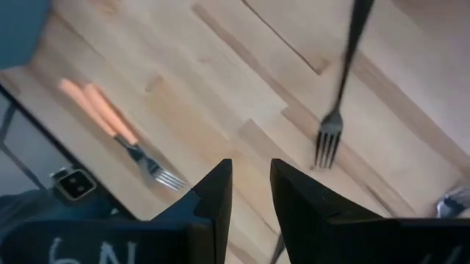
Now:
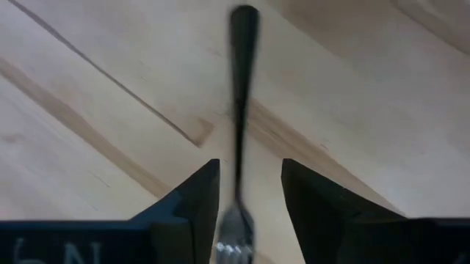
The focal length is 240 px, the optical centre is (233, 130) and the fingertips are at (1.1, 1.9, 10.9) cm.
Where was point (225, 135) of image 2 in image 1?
[336, 69]
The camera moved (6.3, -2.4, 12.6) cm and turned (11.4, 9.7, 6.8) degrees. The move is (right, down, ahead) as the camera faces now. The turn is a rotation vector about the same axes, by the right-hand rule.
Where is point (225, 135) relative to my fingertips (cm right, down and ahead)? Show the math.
Same point in image 1: (336, 69)
Lens distortion: small
Corrected for the turn = (336, 69) rotated by (-11.4, -9.7, -6.8) degrees = (284, 111)
Parallax in x = 284 − 225 = 59 px
Pixels from centre = 284 − 233 = 51 px
Depth = (focal length × move right − pixels from centre × move ahead) ÷ parallax = (240 × 6.3 − 51 × 12.6) ÷ 59 = (1512 − 642.6) ÷ 59 = 869.4 ÷ 59 = 14.7 cm
Right of the camera = (x − centre x) × depth ÷ focal length = (225 − 233) × 14.7 ÷ 240 = -0.5 cm
Down from the camera = (y − centre y) × depth ÷ focal length = (135 − 130) × 14.7 ÷ 240 = 0.3 cm
From the fingertips = (right, down, depth) − fingertips = (-0.5, 0.3, 14.7) − (1.1, 1.9, 10.9) = (-1.6, -1.6, 3.8) cm
Between the fingers? no
